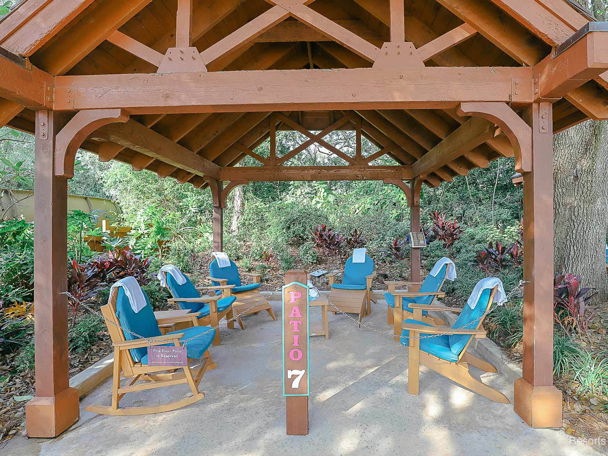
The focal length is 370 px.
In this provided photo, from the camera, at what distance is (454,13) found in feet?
9.13

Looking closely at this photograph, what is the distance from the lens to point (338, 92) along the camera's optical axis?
8.68ft

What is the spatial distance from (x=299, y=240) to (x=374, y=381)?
7.17 m

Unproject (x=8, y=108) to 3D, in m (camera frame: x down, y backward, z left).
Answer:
(-0.88, -2.76, 2.19)

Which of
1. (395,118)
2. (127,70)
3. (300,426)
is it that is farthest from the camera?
(395,118)

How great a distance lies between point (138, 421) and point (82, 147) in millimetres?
2858

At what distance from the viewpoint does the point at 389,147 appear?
665 centimetres

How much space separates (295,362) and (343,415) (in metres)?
0.64

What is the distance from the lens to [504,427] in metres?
2.50

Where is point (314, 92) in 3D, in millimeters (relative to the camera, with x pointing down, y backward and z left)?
(-972, -2650, -77)

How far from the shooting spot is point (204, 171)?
6.03m

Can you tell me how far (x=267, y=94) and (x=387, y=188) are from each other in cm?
839

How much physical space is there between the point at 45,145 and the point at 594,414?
14.3ft

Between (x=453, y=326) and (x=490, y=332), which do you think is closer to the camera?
(x=453, y=326)

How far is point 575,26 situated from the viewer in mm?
2394

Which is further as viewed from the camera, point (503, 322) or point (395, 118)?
point (395, 118)

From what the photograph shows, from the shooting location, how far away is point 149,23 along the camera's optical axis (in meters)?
3.33

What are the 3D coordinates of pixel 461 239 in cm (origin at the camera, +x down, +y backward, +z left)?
(26, -860, -370)

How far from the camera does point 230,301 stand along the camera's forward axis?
4.60m

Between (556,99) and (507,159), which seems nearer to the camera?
(556,99)

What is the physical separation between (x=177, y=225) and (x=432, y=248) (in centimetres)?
645

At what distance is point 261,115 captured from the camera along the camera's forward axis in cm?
645

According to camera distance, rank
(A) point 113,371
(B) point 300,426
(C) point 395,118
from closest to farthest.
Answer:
(B) point 300,426, (A) point 113,371, (C) point 395,118
